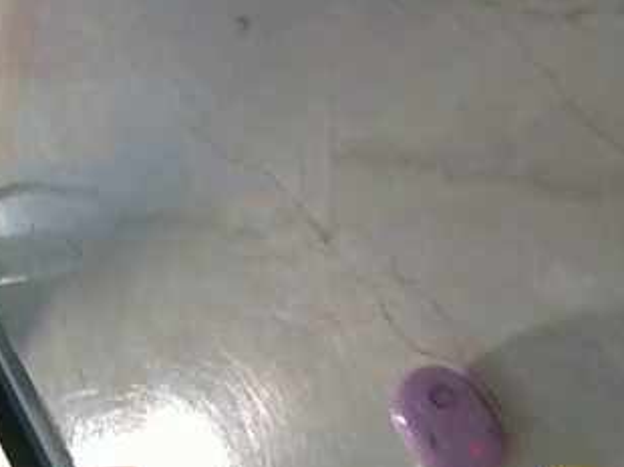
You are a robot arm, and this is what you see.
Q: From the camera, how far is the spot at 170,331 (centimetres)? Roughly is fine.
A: 22
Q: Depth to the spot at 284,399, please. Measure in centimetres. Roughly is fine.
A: 19
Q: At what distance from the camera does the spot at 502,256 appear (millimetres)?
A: 136
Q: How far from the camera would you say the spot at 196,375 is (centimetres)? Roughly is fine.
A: 21
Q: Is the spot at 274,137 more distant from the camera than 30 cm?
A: no
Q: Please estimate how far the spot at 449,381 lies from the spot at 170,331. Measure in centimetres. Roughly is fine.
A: 10
